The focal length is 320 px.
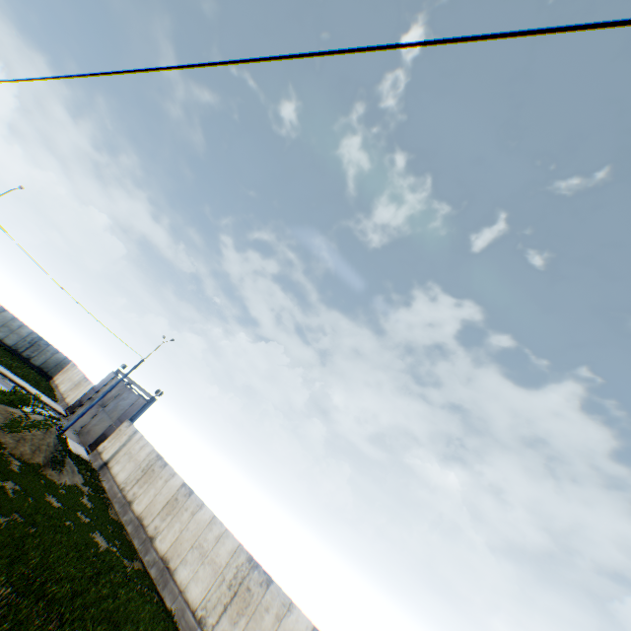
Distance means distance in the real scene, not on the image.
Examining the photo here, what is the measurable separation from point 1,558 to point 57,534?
3.68 metres

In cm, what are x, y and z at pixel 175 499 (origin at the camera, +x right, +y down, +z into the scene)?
(-811, 1069, 1834)

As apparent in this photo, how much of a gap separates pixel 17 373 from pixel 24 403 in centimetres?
1606

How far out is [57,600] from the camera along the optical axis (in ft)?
30.7

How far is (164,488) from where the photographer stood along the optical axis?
63.4 ft

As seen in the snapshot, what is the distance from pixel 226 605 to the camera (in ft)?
43.3

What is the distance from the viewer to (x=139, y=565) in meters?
16.0

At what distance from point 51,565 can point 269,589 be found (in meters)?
8.00

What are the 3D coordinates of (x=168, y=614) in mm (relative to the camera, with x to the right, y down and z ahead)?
(-6398, 12989, 13695)

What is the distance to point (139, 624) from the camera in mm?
10961

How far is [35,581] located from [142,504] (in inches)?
400

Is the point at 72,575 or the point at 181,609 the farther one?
the point at 181,609

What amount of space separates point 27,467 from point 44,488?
178 cm

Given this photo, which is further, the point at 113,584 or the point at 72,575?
the point at 113,584

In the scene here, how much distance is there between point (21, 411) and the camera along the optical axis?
1877 centimetres

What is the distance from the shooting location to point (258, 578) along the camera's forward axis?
44.2ft

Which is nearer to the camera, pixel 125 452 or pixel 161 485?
pixel 161 485

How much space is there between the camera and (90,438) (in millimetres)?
27094

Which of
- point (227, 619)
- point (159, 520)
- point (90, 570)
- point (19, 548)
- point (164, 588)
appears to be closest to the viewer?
point (19, 548)

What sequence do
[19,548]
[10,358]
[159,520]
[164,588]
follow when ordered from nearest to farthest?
1. [19,548]
2. [164,588]
3. [159,520]
4. [10,358]

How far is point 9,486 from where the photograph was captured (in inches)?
523

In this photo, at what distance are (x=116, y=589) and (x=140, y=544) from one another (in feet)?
17.2

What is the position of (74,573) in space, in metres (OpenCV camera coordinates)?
(-8.60, 9.20, 11.26)
